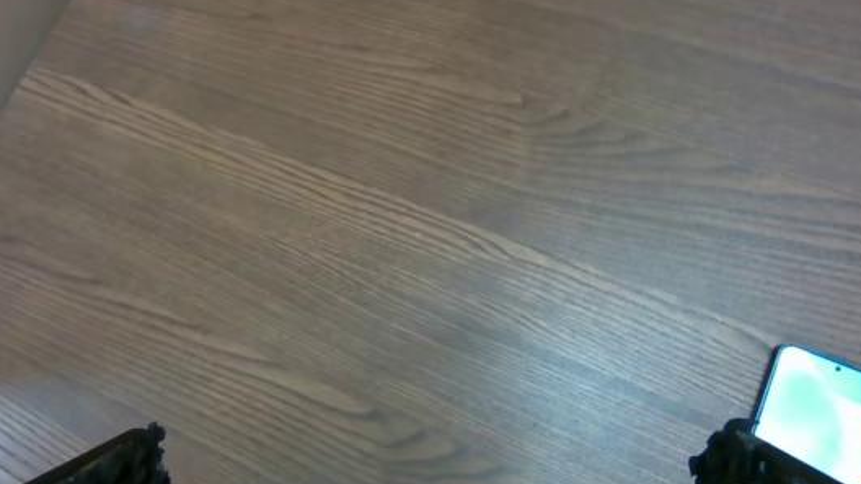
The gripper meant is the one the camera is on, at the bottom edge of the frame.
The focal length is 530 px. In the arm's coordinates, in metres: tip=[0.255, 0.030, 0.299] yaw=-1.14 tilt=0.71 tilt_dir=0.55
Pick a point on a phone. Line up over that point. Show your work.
Phone: at (827, 403)
Spot straight below the gripper: (457, 421)
Error right in the picture ≈ 0.254 m
Error up in the picture ≈ 0.013 m
Picture right, in the arm's axes = (cos(yaw), sin(yaw)) = (cos(-1.14), sin(-1.14)) = (0.418, -0.909)
Picture up, in the arm's axes = (-sin(yaw), cos(yaw)) = (0.909, 0.418)
Move = error right * picture right + error up * picture up = 0.254 * (0.418, -0.909) + 0.013 * (0.909, 0.418) = (0.118, -0.225) m
New position = tip + move = (0.255, 0.030) + (0.118, -0.225) = (0.373, -0.195) m
Distance to move = sqrt(0.118^2 + (-0.225)^2) = 0.254 m
Lined up to begin with (within 0.02 m)? 0.254 >= 0.02, so no
